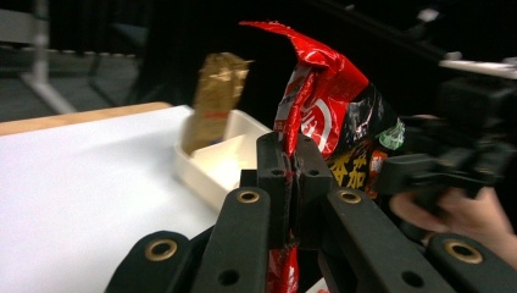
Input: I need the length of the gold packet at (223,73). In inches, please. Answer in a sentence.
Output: Measured end to end, the gold packet at (223,73) is approximately 5.6 in.
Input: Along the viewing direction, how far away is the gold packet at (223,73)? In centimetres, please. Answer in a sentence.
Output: The camera is separated from the gold packet at (223,73) by 37.0 cm.
